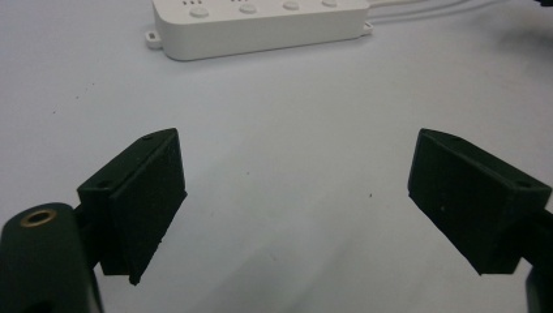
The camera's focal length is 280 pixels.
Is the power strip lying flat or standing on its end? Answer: The power strip is lying flat.
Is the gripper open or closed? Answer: Open
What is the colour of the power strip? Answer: White
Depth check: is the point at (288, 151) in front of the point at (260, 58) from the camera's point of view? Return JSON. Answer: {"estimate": true}
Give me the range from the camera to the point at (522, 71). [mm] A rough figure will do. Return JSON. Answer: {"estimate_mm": 289}
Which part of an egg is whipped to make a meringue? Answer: The egg white
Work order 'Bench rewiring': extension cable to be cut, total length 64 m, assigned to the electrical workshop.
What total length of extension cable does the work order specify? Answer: The work order specifies a total length of 64 m.
